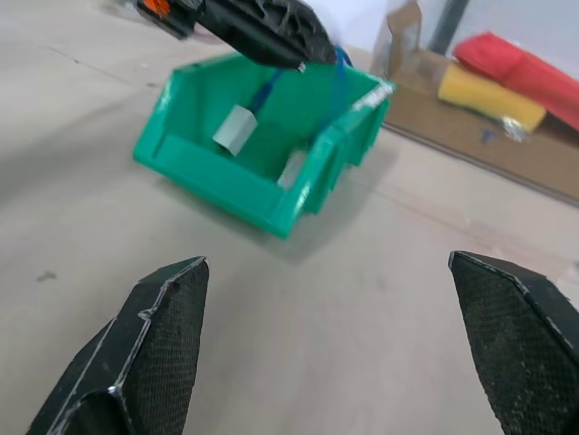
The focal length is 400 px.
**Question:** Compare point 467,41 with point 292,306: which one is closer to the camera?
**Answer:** Point 292,306 is nearer the lens.

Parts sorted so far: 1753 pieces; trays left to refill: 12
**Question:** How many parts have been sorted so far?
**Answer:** 1753 pieces

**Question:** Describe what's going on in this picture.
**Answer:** A green open bin with small white pieces and blue wires in it sits on a pale, slightly marked surface, with a black robotic-looking tool reaching over it. Two dark gripper fingers frame the bottom of the view. Behind, on the right, there is an open brown box with red and yellow items by it.

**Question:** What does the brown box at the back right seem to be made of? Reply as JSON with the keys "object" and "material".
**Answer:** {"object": "brown box", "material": "cardboard"}

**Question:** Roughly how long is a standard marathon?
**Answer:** About 42.2 kilometres

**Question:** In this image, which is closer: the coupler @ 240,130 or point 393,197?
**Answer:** The coupler @ 240,130.

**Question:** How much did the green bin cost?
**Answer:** The photo doesn't show what the bin cost, so I can't tell.

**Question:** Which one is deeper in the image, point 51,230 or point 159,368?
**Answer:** I'd go with point 51,230.

